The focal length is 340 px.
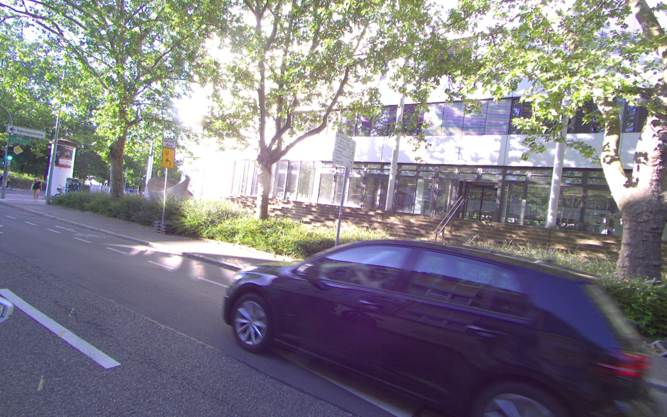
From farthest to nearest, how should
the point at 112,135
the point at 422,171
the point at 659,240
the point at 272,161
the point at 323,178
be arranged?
the point at 323,178 → the point at 422,171 → the point at 112,135 → the point at 272,161 → the point at 659,240

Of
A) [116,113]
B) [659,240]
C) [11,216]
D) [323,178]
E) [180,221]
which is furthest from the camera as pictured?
[323,178]

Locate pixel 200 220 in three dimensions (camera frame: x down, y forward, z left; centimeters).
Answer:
(8, 1252, 492)

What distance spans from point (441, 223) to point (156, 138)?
1911 centimetres

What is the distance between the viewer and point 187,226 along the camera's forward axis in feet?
41.0

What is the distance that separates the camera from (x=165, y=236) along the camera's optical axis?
41.4ft

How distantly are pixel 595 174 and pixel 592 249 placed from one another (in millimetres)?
11202

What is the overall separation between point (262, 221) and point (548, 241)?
11.1 meters

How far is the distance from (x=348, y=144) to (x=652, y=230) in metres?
6.57

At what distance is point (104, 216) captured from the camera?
636 inches

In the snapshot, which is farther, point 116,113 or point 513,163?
point 513,163

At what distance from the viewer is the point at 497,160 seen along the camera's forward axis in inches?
759

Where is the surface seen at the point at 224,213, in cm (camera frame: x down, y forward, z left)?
(-15, 1275, 411)

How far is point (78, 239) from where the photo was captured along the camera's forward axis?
396 inches

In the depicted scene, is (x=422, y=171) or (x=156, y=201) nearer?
(x=156, y=201)

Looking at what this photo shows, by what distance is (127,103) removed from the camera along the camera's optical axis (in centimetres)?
1698

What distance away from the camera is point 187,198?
1646 cm

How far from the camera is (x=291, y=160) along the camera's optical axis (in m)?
27.4

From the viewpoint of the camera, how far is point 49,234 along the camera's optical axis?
10229 millimetres

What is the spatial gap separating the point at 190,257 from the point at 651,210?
34.8ft

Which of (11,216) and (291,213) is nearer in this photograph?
(11,216)

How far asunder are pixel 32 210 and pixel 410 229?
17.9 m

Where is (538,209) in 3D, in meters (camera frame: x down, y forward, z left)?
(-1.22, 48.45, -28.84)
